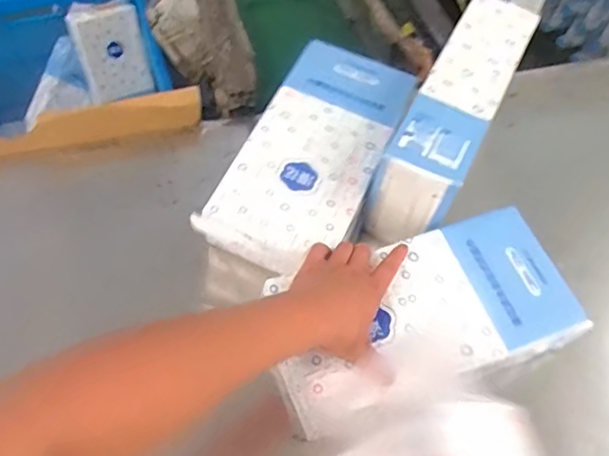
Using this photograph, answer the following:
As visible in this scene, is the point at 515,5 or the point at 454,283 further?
the point at 515,5

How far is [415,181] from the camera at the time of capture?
2.002 ft

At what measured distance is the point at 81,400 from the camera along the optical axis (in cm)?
31.3

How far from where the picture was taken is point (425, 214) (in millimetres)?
636

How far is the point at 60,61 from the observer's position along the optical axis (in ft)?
4.771

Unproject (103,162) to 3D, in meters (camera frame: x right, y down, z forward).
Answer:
(-0.279, -0.090, 0.781)

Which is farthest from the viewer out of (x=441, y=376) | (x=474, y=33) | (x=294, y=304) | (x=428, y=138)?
(x=474, y=33)

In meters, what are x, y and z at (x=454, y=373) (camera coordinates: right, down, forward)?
(0.149, 0.144, 0.558)

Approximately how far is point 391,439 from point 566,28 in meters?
1.543

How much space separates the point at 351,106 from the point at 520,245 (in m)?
0.268

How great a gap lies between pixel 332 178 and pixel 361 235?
10.1 cm

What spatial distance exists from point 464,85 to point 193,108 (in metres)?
0.365

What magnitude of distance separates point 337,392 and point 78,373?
0.919 ft

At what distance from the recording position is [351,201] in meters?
0.650

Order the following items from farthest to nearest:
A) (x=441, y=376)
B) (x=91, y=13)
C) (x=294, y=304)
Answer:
(x=91, y=13)
(x=441, y=376)
(x=294, y=304)

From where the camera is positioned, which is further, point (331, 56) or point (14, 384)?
point (331, 56)

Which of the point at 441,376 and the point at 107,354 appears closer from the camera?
the point at 107,354

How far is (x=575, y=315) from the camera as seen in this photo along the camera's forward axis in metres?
0.594

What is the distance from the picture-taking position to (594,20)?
1.515 metres

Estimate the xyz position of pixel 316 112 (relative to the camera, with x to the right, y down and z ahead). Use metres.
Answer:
(0.015, -0.147, 0.714)

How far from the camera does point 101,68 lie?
4.759ft

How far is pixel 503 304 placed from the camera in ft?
1.964

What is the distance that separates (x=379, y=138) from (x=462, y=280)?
0.205 meters
